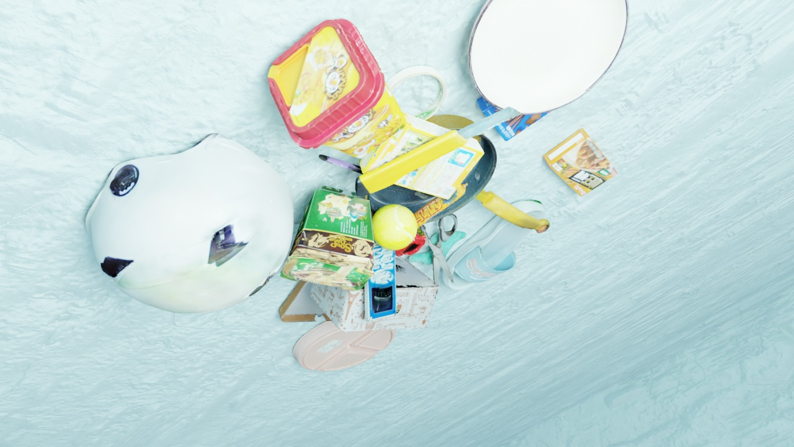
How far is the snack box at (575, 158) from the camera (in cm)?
95.2
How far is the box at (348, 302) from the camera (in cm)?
98.1
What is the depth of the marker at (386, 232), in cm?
93.3
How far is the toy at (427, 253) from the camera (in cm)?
101.6
